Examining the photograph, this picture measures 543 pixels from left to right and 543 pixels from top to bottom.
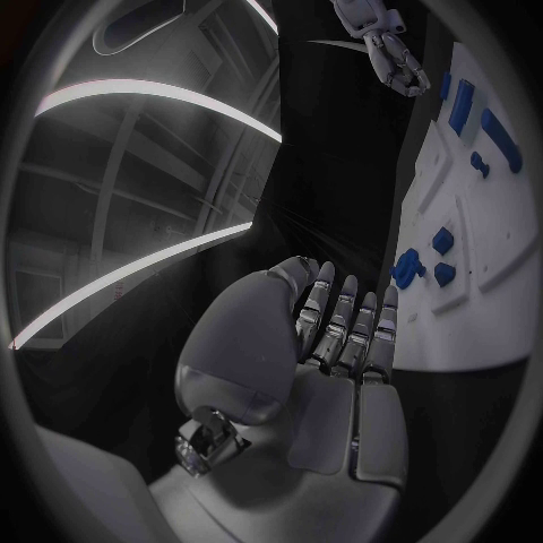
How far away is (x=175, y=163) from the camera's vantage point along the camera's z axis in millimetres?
1874

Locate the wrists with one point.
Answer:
(205, 441)

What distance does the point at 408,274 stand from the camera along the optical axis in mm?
164

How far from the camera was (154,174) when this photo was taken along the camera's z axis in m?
1.686
